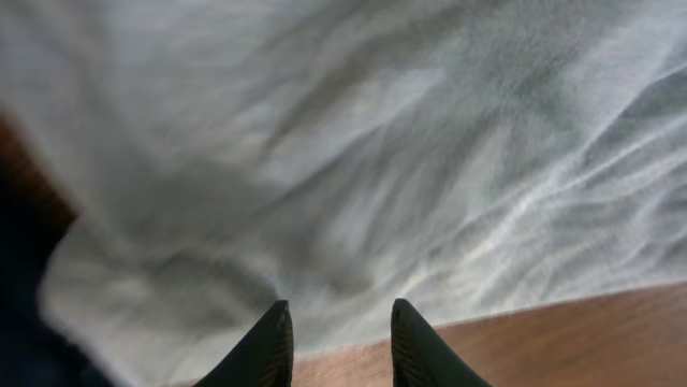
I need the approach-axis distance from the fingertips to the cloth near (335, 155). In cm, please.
about 2.5 centimeters

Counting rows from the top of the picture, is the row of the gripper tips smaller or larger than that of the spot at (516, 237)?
larger

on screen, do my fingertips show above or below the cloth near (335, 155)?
below

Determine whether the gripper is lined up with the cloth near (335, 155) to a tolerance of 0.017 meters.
no

